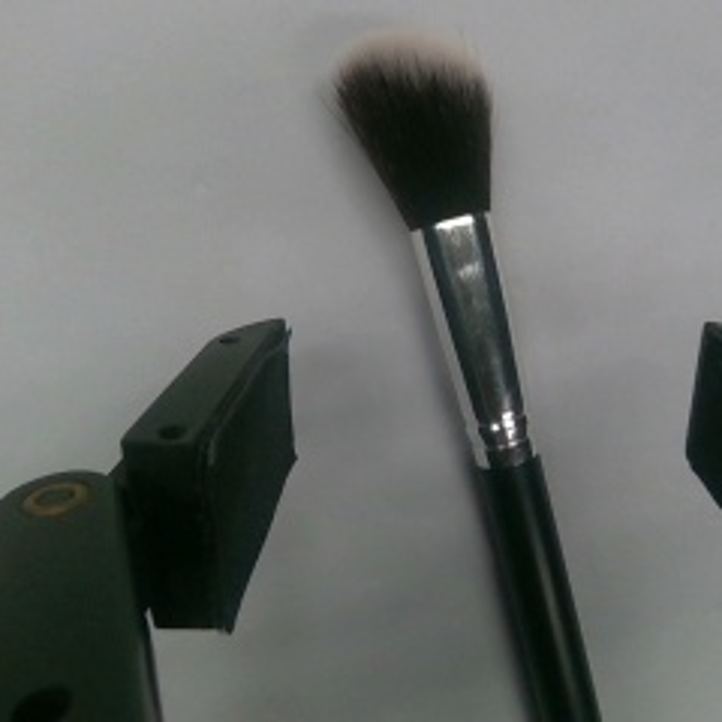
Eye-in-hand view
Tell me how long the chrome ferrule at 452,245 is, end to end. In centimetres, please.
Approx. 5 centimetres.
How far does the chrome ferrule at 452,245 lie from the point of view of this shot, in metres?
Approx. 0.12 metres.
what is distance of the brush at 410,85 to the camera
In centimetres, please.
Approx. 11 centimetres.
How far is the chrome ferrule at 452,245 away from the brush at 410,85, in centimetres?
Approx. 3 centimetres.
